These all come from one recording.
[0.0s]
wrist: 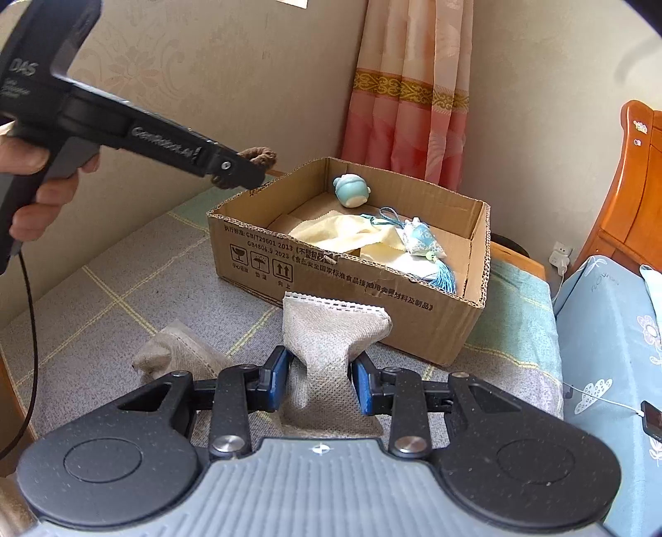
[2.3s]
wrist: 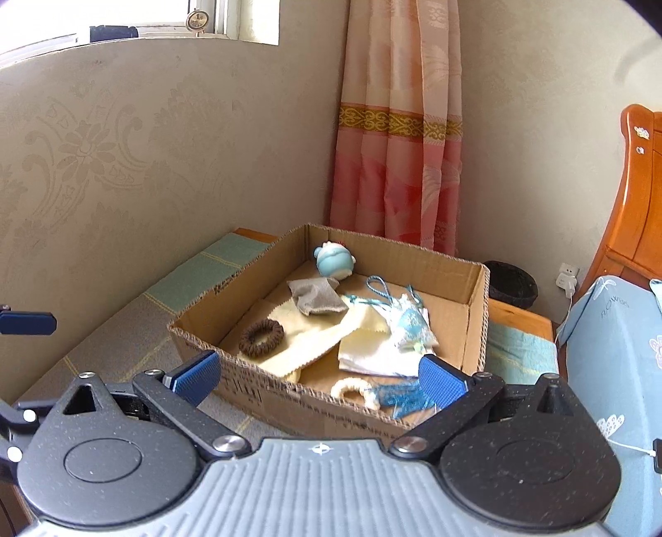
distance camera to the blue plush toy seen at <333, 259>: 0.381m
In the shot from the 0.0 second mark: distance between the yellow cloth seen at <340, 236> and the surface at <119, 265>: 0.277m
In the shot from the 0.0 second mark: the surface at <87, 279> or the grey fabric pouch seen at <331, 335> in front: the grey fabric pouch seen at <331, 335>
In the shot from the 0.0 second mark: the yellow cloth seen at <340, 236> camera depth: 0.352m
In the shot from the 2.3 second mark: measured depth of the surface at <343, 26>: 0.603m
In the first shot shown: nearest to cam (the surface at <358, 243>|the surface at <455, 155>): the surface at <358, 243>
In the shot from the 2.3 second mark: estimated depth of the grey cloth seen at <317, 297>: 0.329m
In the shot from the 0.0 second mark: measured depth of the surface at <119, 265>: 0.325m
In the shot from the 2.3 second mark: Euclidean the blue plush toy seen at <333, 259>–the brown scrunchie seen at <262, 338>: 0.134m
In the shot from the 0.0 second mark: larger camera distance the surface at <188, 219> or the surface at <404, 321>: the surface at <188, 219>
